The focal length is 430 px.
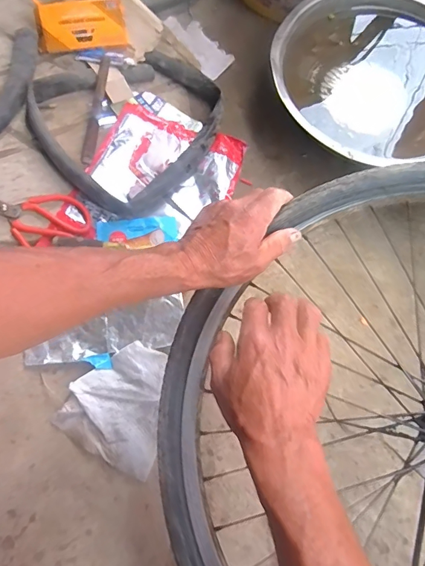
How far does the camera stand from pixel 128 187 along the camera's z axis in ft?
2.265

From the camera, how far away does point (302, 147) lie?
761mm

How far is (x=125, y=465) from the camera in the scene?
1.829 feet

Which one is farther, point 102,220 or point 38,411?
point 102,220

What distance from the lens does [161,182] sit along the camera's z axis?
676mm

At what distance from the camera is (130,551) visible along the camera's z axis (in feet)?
1.730

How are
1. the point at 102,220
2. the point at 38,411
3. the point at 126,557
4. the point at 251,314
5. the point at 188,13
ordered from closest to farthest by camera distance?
the point at 251,314
the point at 126,557
the point at 38,411
the point at 102,220
the point at 188,13

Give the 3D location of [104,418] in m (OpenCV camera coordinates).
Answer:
(-0.138, 0.173, 0.565)

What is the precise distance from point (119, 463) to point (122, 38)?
0.684 m

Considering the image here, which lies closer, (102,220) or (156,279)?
(156,279)

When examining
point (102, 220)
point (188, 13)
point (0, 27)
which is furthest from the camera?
point (188, 13)

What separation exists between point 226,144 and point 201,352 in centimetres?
43.1

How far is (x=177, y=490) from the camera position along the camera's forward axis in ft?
1.348

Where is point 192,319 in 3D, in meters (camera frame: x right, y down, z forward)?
(-0.020, 0.038, 0.458)

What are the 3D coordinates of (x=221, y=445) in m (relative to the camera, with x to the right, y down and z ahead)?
(0.013, 0.213, 0.574)

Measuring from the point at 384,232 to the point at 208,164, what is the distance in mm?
325

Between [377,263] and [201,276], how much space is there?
0.393m

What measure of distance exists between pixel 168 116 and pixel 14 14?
0.336m

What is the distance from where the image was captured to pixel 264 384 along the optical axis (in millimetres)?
348

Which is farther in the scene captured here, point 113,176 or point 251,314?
point 113,176

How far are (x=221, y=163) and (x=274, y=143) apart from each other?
0.128 m

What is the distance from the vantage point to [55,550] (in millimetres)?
538

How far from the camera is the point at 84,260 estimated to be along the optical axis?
1.219ft
